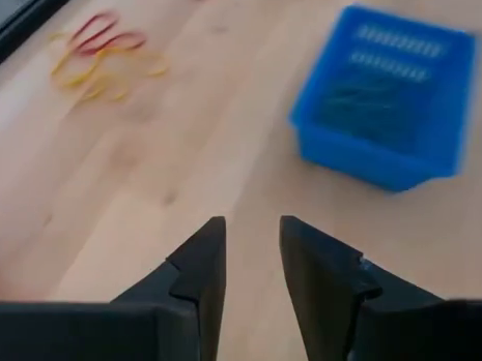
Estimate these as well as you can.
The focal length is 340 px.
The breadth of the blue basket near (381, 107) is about 0.114 metres.
